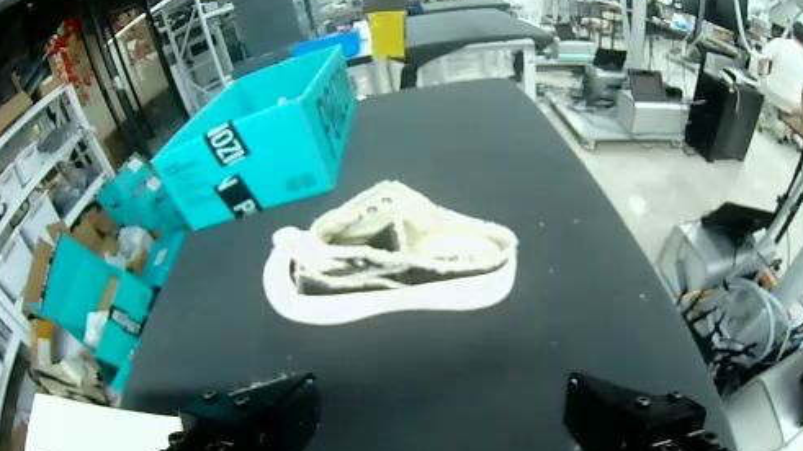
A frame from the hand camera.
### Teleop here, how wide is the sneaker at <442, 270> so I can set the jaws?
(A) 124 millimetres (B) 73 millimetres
A

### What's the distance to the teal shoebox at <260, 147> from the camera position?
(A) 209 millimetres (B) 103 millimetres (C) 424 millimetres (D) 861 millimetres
C

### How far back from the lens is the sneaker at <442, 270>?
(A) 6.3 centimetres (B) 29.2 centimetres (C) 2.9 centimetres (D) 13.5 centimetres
B

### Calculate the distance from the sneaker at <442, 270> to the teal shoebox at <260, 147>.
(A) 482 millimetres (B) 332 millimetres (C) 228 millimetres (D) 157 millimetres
B

